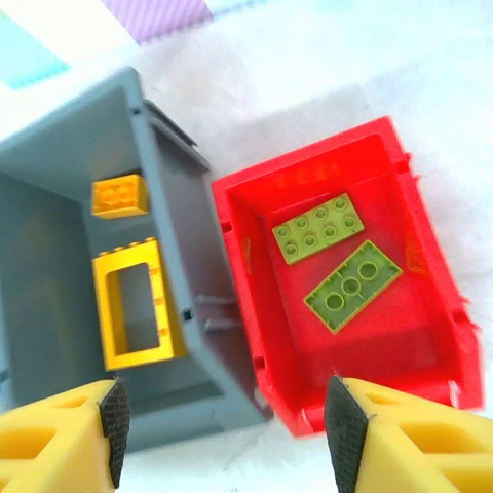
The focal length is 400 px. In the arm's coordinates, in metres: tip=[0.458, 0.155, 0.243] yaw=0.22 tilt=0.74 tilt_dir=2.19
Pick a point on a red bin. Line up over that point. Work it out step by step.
Red bin: pixel (388, 339)
Where the gripper would land: (326, 353)
Gap right in the picture: about 0.044 m
Gap up in the picture: about 0.010 m
Picture right, in the arm's axes = (cos(yaw), sin(yaw)) = (cos(0.22), sin(0.22)) = (0.976, 0.218)
Picture up, in the arm's axes = (-sin(yaw), cos(yaw)) = (-0.218, 0.976)
Move = gap right * picture right + gap up * picture up = 0.044 * (0.976, 0.218) + 0.010 * (-0.218, 0.976) = (0.041, 0.019) m
Target = tip + move = (0.458, 0.155) + (0.041, 0.019) = (0.499, 0.174) m
Length of the move = sqrt(0.041^2 + 0.019^2) = 0.045 m
Lined up to begin with (within 0.02 m)? 0.045 >= 0.02, so no
